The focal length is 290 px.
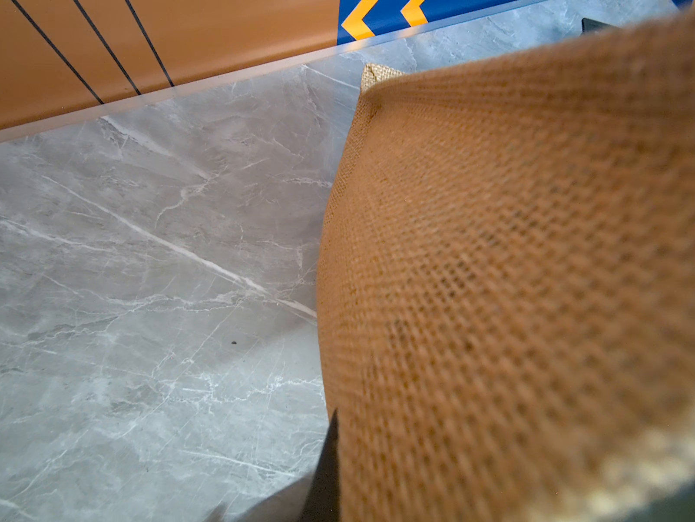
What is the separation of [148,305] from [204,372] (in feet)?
0.24

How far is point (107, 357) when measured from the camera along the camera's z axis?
0.24 meters

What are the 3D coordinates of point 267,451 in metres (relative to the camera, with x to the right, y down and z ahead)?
(-0.063, 0.140, 0.233)

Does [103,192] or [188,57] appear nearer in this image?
[103,192]

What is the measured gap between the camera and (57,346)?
0.776 feet

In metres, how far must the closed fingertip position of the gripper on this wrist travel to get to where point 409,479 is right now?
0.04

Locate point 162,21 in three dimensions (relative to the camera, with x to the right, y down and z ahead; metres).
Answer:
(-0.170, -0.207, 0.270)

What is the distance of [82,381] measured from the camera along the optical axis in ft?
0.76

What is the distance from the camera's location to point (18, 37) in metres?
0.24

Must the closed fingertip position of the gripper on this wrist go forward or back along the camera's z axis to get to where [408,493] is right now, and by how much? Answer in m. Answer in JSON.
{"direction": "back", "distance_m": 0.039}

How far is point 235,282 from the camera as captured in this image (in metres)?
0.26

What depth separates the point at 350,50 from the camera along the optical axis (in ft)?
1.11

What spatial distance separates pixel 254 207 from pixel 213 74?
171 mm

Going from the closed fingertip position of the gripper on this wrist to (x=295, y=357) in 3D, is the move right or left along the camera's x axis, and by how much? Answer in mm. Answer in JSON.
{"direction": "left", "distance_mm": 47}

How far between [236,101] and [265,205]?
11.5cm

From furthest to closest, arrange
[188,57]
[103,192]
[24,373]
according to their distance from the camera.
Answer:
[188,57] > [103,192] > [24,373]

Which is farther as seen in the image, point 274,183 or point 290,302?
point 274,183

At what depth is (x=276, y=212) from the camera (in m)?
0.28

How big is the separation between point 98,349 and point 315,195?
21.6 cm

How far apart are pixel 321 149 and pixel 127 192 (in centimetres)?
18.5

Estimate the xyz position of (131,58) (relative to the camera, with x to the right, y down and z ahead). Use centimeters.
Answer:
(-21.0, -18.5, 28.6)

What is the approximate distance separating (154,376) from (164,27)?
0.29m

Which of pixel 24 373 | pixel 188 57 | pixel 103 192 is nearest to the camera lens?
pixel 24 373

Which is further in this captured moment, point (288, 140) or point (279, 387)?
point (288, 140)

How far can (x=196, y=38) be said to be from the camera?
0.29m

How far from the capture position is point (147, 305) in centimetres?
25.0

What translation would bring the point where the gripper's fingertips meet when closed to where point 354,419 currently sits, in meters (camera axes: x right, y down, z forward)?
(0.000, -0.011, -0.021)
